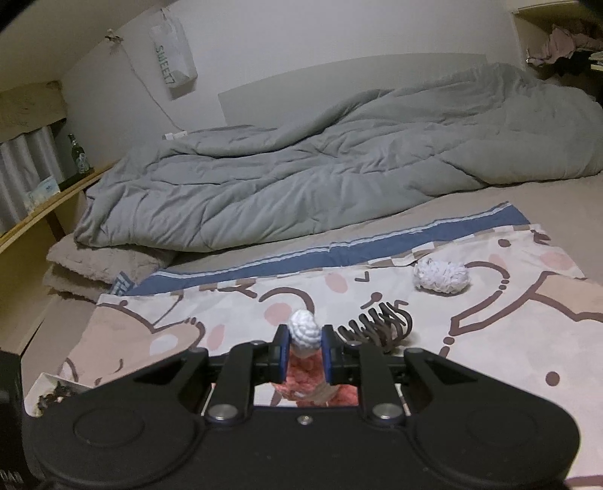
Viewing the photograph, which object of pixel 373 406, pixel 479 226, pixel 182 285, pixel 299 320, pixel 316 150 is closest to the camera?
pixel 373 406

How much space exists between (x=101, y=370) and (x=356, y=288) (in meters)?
0.496

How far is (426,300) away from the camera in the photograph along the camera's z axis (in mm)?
369

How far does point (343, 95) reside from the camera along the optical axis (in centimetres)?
94.7

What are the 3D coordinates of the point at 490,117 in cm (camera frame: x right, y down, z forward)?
(56.7, -45.1, 64.7)

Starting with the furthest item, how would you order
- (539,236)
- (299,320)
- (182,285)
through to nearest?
(182,285) → (539,236) → (299,320)

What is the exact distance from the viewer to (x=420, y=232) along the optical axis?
0.510 metres

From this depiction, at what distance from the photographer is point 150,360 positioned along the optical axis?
16.13 inches

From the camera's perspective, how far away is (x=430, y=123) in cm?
65.4

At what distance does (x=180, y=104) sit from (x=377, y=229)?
995mm

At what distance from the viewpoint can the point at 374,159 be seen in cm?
63.0

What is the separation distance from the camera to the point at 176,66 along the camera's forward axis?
2.637ft

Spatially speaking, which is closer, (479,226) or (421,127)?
(479,226)

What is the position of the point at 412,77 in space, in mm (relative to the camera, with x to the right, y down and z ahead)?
(416, -734, 880)

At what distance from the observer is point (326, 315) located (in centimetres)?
39.9

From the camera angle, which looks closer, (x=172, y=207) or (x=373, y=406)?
(x=373, y=406)

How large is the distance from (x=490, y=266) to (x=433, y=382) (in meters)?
0.393

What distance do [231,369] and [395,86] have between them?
3.812 ft

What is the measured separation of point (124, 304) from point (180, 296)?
0.494 feet

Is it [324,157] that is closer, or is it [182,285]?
[182,285]

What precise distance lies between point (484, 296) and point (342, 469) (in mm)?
376

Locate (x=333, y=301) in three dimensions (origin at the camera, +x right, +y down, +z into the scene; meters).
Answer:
(0.039, 0.056, 0.415)

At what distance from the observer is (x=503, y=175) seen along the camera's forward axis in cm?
55.6
